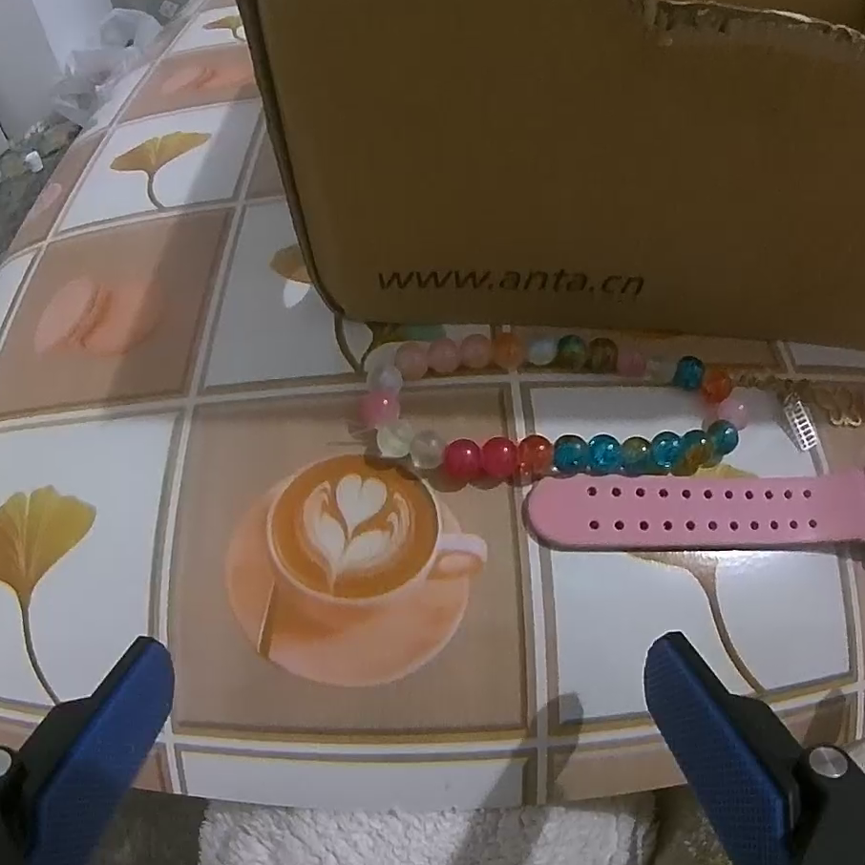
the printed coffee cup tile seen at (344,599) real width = 86mm
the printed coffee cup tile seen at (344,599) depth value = 135mm
